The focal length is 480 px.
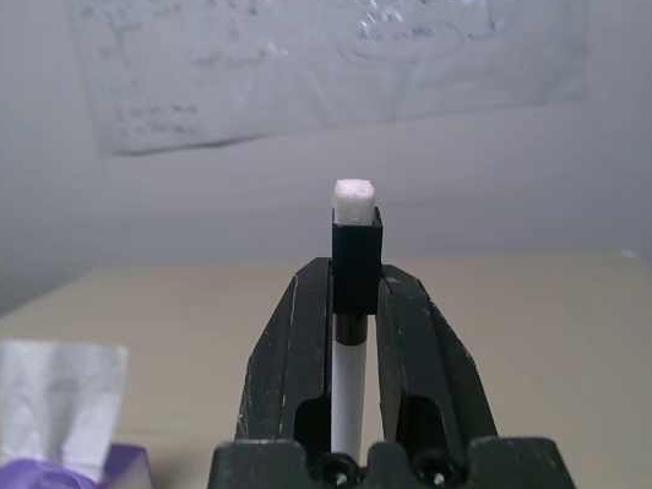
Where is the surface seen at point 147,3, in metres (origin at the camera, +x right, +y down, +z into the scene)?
(-0.468, -0.635, 1.236)

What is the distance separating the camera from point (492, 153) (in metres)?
1.24

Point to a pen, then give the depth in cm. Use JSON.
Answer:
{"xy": [353, 245], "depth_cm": 11.6}

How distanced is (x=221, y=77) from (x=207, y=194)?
1.104ft

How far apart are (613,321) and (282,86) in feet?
3.06

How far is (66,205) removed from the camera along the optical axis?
5.006ft

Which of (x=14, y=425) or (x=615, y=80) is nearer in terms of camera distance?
(x=14, y=425)

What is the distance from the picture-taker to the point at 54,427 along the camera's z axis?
0.37 metres

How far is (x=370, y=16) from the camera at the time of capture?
115.9 cm

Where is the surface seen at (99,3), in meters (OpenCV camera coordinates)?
(-0.609, -0.651, 1.258)

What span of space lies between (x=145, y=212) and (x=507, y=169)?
3.447 feet

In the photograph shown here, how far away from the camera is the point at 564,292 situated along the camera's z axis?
30.01 inches

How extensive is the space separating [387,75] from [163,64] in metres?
0.60

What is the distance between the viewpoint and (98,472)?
14.09 inches

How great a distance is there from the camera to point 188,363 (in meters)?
0.66

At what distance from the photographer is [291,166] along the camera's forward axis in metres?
1.34

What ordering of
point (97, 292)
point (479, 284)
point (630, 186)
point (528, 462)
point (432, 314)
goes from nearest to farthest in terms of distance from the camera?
1. point (528, 462)
2. point (432, 314)
3. point (479, 284)
4. point (97, 292)
5. point (630, 186)

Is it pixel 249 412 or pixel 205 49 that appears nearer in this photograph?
pixel 249 412
